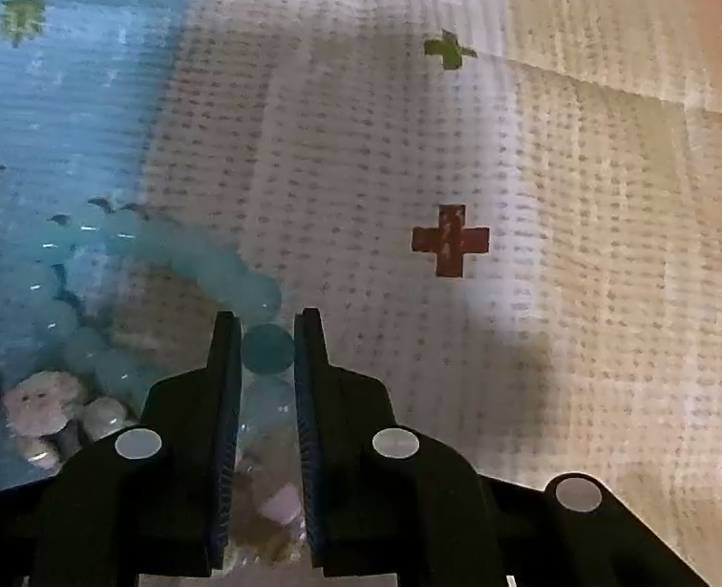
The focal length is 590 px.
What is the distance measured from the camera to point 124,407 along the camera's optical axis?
0.431ft

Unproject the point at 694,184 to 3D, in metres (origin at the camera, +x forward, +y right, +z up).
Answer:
(0.165, 0.108, 0.030)

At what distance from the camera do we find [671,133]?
6.65 inches

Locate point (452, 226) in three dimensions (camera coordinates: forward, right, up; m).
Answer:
(0.151, 0.024, 0.017)

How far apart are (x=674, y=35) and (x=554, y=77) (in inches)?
2.56

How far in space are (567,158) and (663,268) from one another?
1.71 inches

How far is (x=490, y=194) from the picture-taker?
0.15 metres

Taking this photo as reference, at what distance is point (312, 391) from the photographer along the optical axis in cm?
9.3

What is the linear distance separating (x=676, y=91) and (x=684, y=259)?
6.1cm

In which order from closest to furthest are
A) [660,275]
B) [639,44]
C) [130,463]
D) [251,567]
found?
[130,463] < [251,567] < [660,275] < [639,44]

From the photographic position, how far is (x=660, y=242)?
158 millimetres

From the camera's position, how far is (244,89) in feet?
0.51

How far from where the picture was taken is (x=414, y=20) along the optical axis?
6.57 inches

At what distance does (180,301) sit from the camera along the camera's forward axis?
141mm

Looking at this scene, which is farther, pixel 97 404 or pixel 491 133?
pixel 491 133

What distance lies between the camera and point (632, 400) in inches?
5.78

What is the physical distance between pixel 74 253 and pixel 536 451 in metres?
0.13

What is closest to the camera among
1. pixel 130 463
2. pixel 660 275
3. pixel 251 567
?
pixel 130 463

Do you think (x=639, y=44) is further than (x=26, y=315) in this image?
Yes

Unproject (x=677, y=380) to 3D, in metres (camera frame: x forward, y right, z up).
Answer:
(0.150, 0.091, -0.028)

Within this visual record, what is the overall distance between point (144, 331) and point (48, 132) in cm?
6.7

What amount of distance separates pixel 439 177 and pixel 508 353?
5.0 cm

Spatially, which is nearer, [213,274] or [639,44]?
[213,274]
